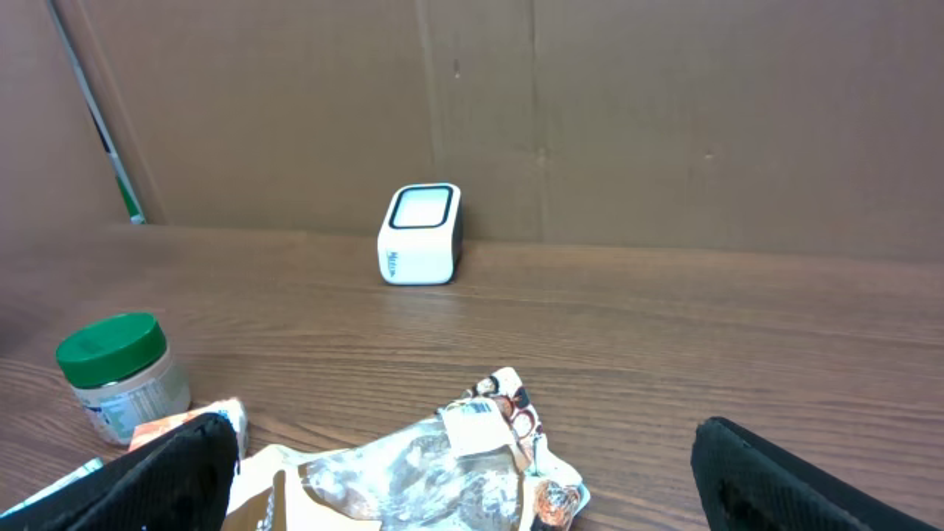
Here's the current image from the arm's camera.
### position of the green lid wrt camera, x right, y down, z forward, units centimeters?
[-25.5, 5.9, 34.8]

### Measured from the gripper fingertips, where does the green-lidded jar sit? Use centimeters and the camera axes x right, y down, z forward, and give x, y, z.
[-24.9, 4.8, 25.1]

